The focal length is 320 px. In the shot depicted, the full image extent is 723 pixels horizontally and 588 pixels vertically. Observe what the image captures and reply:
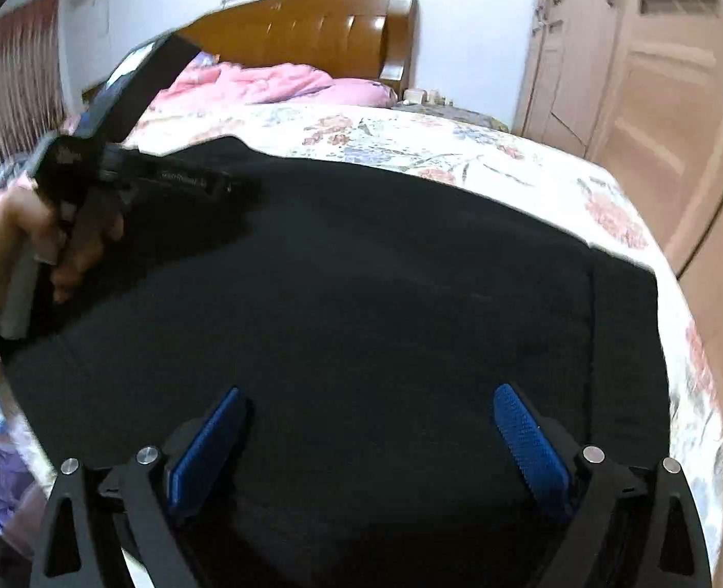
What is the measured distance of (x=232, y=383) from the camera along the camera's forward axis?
0.371 feet

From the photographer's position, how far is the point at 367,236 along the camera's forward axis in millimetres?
165

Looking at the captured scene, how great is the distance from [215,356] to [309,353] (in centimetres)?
4.0

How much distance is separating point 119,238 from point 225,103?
0.994 meters

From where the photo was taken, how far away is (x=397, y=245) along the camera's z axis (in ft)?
0.528

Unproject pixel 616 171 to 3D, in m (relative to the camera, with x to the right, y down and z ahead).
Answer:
(0.398, -0.199, 0.350)

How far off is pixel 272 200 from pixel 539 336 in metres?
0.168

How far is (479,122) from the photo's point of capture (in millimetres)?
1285

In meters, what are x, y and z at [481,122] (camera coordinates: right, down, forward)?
(0.576, -0.841, 1.302)

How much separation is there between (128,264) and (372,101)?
1.303 m

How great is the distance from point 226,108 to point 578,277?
25.37 inches

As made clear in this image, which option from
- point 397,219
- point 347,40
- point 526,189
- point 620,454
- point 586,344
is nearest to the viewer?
point 620,454

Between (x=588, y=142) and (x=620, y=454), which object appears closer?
(x=620, y=454)

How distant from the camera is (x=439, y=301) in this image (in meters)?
0.135

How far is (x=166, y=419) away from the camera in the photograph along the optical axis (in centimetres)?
10.1

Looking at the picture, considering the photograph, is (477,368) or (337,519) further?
(477,368)

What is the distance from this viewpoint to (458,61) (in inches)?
50.79

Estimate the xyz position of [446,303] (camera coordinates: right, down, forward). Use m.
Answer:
(0.037, 0.004, 0.134)

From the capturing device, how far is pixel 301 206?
0.184 m

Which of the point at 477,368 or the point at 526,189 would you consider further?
the point at 526,189

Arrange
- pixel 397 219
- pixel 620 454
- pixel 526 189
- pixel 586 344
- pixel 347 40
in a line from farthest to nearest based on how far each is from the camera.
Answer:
pixel 347 40 > pixel 526 189 > pixel 397 219 > pixel 586 344 > pixel 620 454

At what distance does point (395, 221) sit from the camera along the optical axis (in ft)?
0.566

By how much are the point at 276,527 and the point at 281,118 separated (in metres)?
0.484
